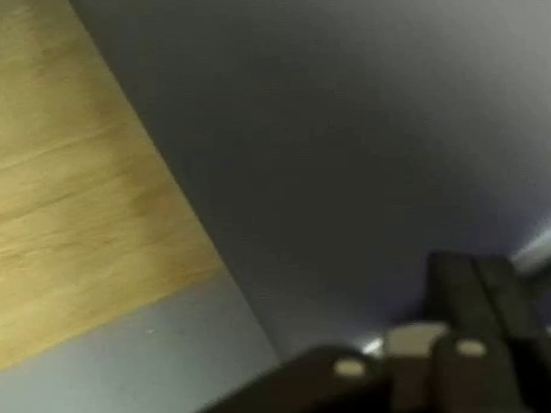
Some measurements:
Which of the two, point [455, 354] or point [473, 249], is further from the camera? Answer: point [473, 249]
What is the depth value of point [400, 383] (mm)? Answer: 126 mm
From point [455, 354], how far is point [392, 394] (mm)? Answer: 11 mm
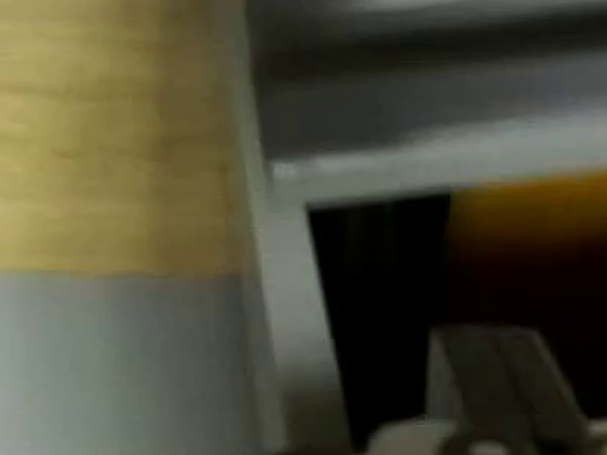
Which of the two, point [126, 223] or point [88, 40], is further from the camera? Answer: point [126, 223]
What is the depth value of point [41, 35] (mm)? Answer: 563 mm
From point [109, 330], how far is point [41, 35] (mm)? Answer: 197 mm
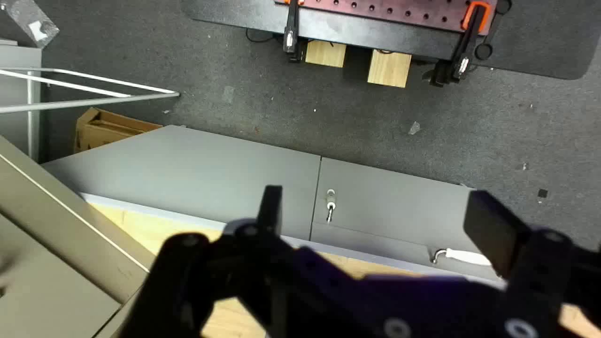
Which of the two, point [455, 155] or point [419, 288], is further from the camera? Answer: point [455, 155]
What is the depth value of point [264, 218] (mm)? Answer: 128 mm
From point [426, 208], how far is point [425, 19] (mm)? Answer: 594 mm
